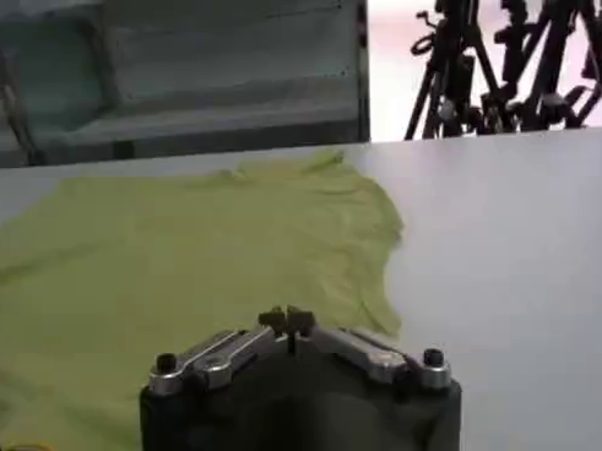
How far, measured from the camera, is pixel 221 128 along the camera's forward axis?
1.14 metres

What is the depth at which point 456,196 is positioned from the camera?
0.45 metres

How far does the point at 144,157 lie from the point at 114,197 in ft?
3.64

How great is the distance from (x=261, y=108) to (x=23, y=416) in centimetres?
101.9

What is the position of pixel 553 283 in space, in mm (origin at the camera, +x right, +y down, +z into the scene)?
(189, 44, 313)

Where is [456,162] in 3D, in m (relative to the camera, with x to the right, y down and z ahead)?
(0.196, -0.079, 0.525)

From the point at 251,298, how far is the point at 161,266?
0.365 feet

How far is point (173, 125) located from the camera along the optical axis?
1160 mm

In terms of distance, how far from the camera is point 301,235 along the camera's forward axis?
41.2 cm

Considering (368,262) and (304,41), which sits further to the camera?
(304,41)

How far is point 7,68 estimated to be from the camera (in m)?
1.04

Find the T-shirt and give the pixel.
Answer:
(186, 265)

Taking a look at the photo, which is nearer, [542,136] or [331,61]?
[542,136]

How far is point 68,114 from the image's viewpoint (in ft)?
4.14

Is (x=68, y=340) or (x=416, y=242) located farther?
(x=416, y=242)

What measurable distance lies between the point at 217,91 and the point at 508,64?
2.922 feet

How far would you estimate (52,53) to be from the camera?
1.21 m

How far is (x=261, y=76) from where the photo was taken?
1.41m
